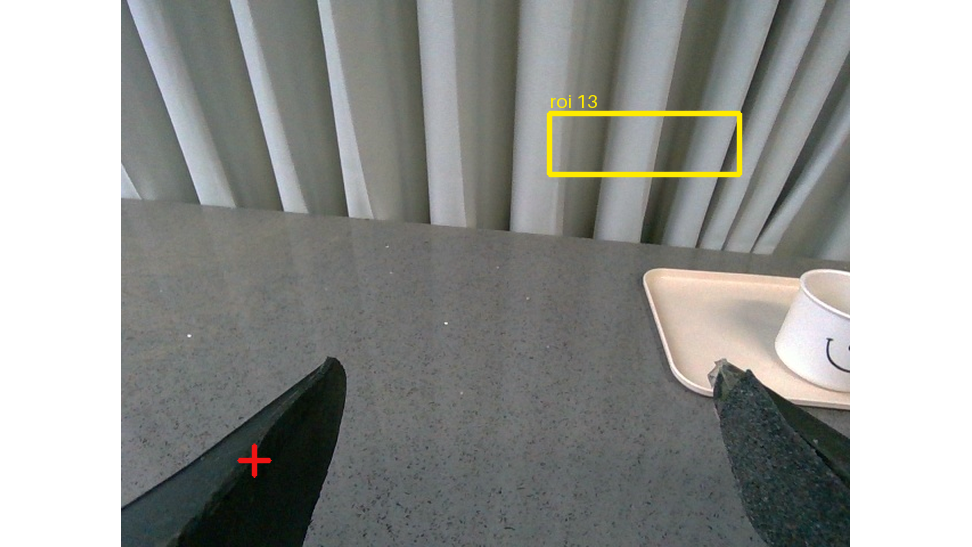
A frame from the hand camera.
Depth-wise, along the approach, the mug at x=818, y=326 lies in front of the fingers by 9.7 inches.
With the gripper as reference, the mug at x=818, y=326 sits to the right.
